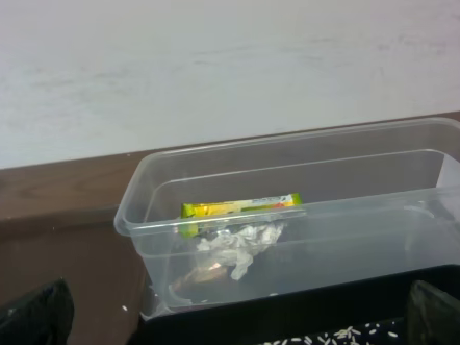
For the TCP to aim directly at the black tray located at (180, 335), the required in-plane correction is 41 mm to the left and 135 mm down.
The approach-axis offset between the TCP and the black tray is 112 mm.
